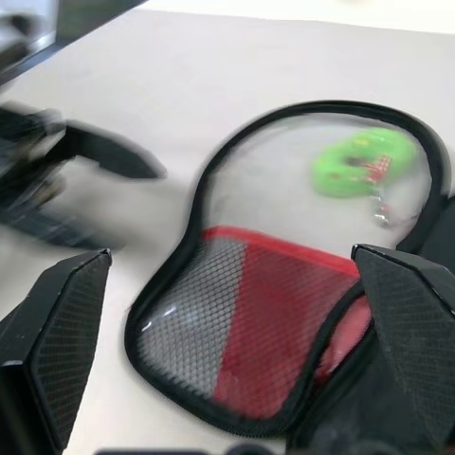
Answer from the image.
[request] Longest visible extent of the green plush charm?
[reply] approximately 0.087 m
